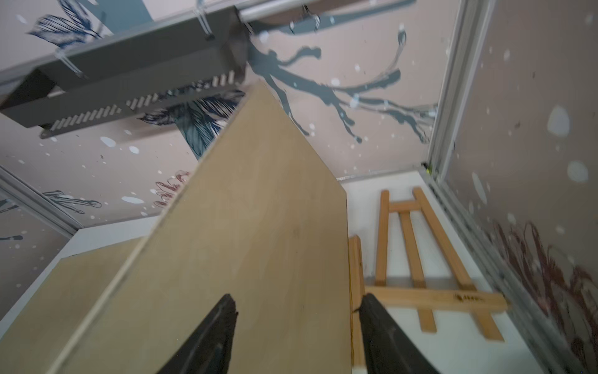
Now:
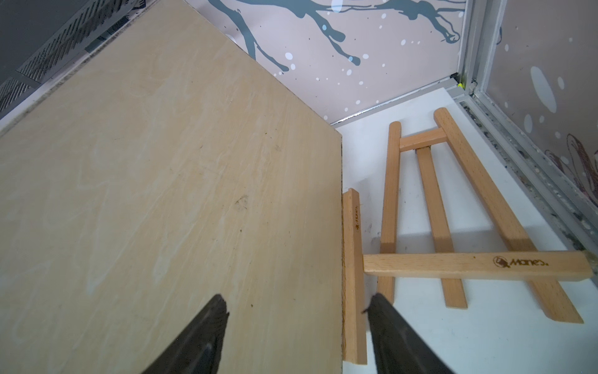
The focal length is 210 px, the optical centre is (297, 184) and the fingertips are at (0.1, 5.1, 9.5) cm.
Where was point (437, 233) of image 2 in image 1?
[415, 276]
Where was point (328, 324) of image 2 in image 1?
[342, 334]
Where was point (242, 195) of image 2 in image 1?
[297, 227]
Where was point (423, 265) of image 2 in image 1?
[405, 296]
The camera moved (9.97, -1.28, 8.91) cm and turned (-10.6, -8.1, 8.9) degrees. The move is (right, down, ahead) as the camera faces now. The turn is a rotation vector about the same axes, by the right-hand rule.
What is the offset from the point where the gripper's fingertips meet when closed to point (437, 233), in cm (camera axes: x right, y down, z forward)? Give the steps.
Same point in image 1: (415, 276)
Lens distortion: small
With the camera's turn undone = (415, 276) rotated by (10.6, 8.1, -8.9) degrees = (460, 217)
Shift in x = 460 - 437 = 23 px
Pixels from centre = 460 - 297 = 163 px
Depth = (focal length * move right - pixels from centre * move ahead) / shift = (210 * 9.97 - 163 * 8.91) / 23 = (2093.7 - 1452.33) / 23 = 641.37 / 23 = 27.9 cm
Right of the camera ≈ 18.7 cm
Down from the camera ≈ 6.0 cm
Offset = (right, down, depth) - fingertips = (18.7, 6.0, 27.9) - (0.1, 5.1, 9.5) = (18.6, 0.9, 18.4) cm
If I closed now, would that point be between the fingertips? no
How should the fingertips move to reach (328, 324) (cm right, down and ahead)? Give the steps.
Same point in image 1: (342, 334)
Lens distortion: small
With the camera's turn undone = (342, 334) rotated by (10.6, 8.1, -8.9) degrees = (387, 277)
Shift in x = 387 - 328 = 59 px
Pixels from centre = 387 - 297 = 90 px
Depth = (focal length * move right - pixels from centre * move ahead) / shift = (210 * 9.97 - 90 * 8.91) / 59 = (2093.7 - 801.9) / 59 = 1291.8 / 59 = 21.9 cm
Right of the camera ≈ 3.2 cm
Down from the camera ≈ 13.6 cm
Offset = (right, down, depth) - fingertips = (3.2, 13.6, 21.9) - (0.1, 5.1, 9.5) = (3.1, 8.5, 12.4) cm
If I closed now, would that point be between the fingertips? no
